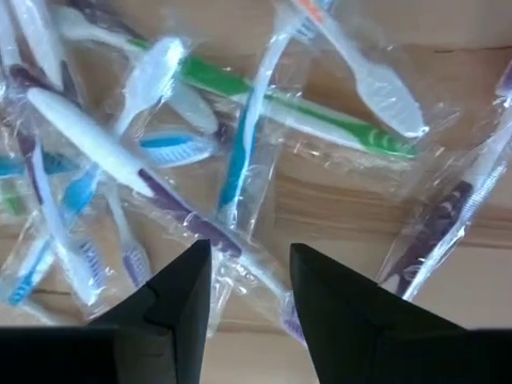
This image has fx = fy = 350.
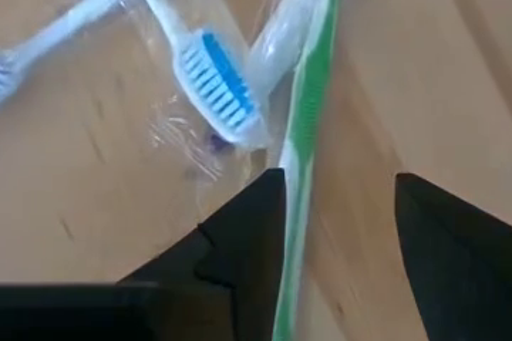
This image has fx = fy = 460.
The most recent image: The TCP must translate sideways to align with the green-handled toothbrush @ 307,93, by 0.3 inches left.
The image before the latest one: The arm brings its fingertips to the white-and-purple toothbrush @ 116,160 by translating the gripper 2.1 inches left, 0.8 inches up and 1.7 inches forward.
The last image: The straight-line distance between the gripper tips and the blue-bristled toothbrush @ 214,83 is 2.0 inches.
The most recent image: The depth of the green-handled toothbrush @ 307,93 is 5.8 inches.
